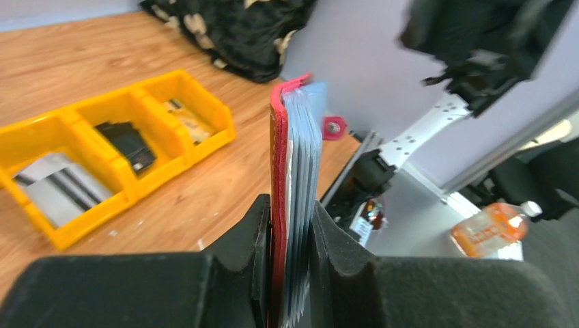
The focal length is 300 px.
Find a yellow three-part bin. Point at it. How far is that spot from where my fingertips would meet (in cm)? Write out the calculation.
Where the fingertips would meet: pixel (293, 203), depth ~ 14.9 cm
Yellow three-part bin: pixel (61, 131), depth ~ 46.4 cm
Ahead = object depth - fingertip depth = 46.4 - 14.9 = 31.5 cm
Right of the fingertips ~ -37.1 cm
Down from the fingertips ~ -7.5 cm
Straight-line distance = sqrt(ahead**2 + right**2 + down**2) = sqrt(31.5**2 + (-37.1)**2 + (-7.5)**2) = 49.2 cm
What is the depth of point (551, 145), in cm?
229.1
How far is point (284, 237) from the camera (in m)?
0.10
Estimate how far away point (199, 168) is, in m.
0.58
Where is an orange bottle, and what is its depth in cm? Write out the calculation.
Position in the image: (497, 227)
Opposite edges: (487, 206), (506, 245)
Size in the image = sqrt((506 - 487)**2 + (245 - 206)**2) = 43 px
Physical size ~ 9.7 cm
Depth = focal length * physical size / size in the image = 300 * 9.7 / 43 = 67.7 cm
